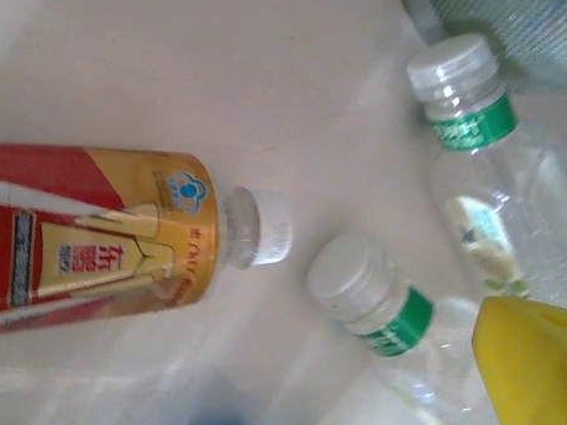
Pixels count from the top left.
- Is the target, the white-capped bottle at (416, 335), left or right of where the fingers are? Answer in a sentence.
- To line up with the white-capped bottle at (416, 335), the gripper must shift right.
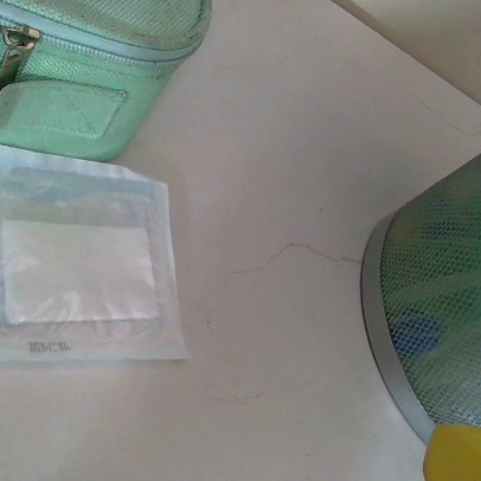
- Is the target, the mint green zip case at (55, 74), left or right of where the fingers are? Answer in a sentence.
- To line up with the mint green zip case at (55, 74), the gripper must shift left.
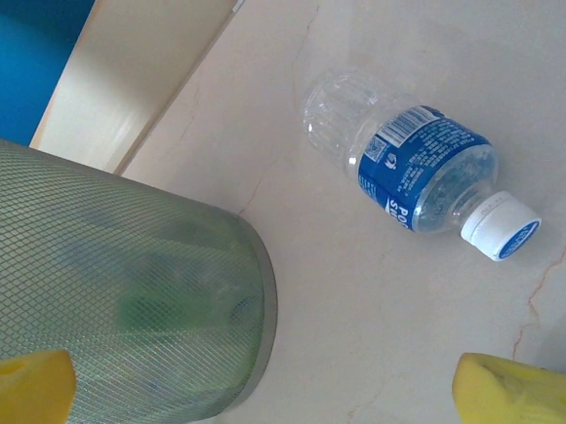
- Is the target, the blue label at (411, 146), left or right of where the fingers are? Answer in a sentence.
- To line up with the blue label at (411, 146), the gripper must shift right.
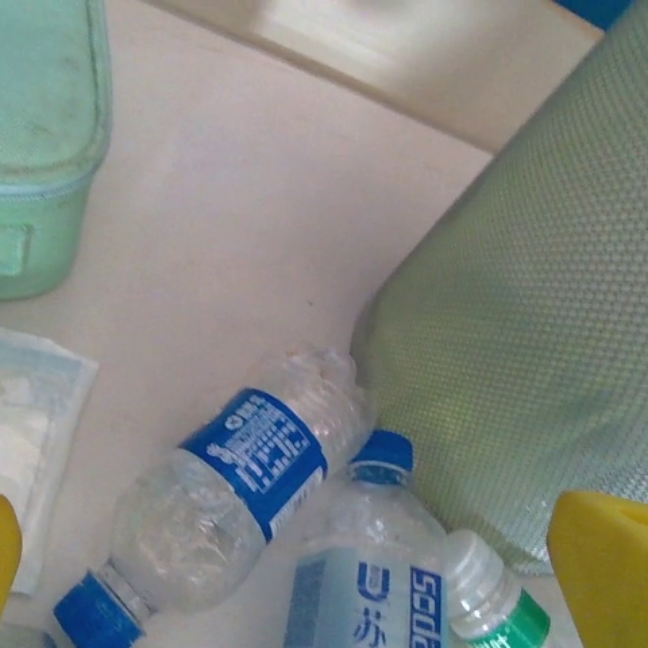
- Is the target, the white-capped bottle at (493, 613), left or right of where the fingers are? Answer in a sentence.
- To line up with the white-capped bottle at (493, 613), the gripper must shift right.
